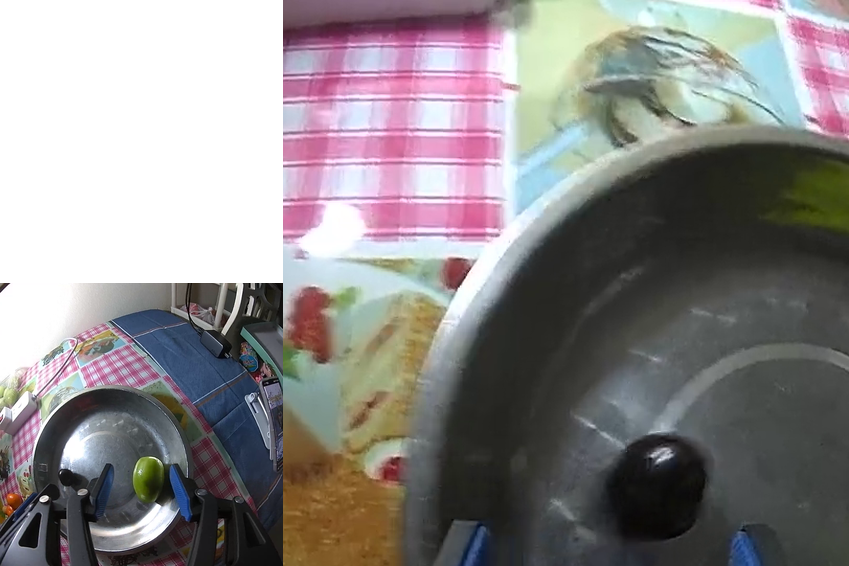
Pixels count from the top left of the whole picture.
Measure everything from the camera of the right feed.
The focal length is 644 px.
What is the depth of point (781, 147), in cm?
18.0
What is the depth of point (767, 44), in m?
0.24
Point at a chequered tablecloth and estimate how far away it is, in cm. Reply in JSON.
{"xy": [341, 125], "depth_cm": 18.4}
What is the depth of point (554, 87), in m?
0.21
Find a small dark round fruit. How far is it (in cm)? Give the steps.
Location: (661, 484)
Endpoints: (604, 487), (707, 487)
Apparent size = 707 - 604 = 103 px
Physical size: about 2.7 cm
Distance from the camera = focal length * physical size / apparent size = 644 * 2.7 / 103 = 16.9 cm
